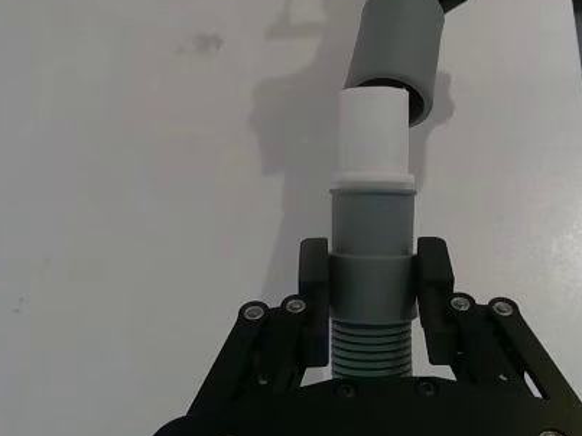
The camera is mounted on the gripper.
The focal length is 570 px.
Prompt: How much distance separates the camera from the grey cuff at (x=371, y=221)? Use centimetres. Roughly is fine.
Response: 17 cm.

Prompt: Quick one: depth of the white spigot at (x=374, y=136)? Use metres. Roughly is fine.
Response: 0.17 m.

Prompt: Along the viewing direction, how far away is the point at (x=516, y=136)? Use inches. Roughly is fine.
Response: 10 in.

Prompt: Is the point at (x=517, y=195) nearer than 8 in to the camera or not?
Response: No.

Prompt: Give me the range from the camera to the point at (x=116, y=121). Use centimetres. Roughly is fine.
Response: 33 cm.

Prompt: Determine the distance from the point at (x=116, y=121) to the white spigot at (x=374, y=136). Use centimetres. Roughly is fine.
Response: 20 cm.

